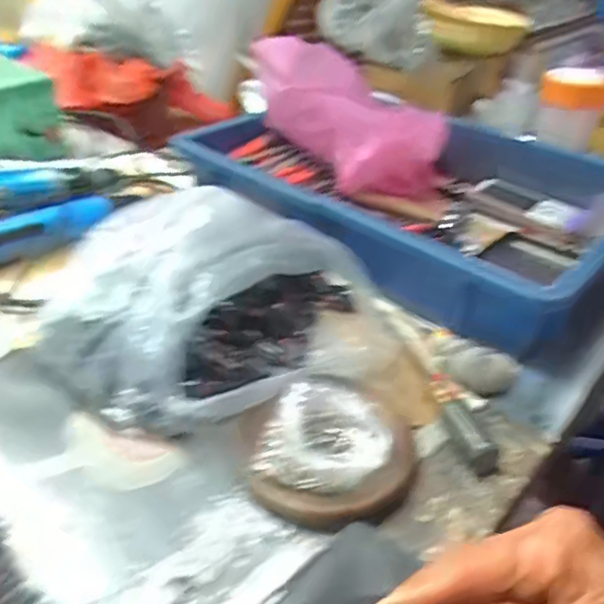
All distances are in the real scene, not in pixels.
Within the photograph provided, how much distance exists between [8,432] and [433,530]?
0.289 metres

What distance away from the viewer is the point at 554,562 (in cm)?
22.5

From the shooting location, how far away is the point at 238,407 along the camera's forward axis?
1.299ft

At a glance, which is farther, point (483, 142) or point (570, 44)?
point (570, 44)

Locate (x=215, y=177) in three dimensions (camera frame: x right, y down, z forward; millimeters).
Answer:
(-89, -128, 619)

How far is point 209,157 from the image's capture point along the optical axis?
0.604 meters

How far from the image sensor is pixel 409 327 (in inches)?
19.85

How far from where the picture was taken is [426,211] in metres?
0.646

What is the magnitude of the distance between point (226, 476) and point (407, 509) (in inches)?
4.44

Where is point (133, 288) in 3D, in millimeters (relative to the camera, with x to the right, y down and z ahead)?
(-126, -10, 450)

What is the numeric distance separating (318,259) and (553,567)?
0.328m

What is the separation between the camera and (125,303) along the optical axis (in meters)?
0.440

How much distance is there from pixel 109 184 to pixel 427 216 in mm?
358

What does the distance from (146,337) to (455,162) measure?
0.446m

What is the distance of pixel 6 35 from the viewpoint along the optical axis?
96.6cm

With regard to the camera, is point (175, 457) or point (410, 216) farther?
point (410, 216)

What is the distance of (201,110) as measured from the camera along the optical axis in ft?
4.111

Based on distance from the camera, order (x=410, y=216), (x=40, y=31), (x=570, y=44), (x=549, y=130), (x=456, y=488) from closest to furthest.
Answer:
(x=456, y=488) < (x=410, y=216) < (x=549, y=130) < (x=40, y=31) < (x=570, y=44)

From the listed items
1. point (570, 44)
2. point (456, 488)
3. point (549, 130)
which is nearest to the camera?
point (456, 488)

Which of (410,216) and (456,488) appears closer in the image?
(456,488)

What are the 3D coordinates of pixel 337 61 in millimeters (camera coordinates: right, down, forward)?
(40, -268, 671)

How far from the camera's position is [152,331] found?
1.281ft

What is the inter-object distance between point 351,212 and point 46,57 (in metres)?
0.708
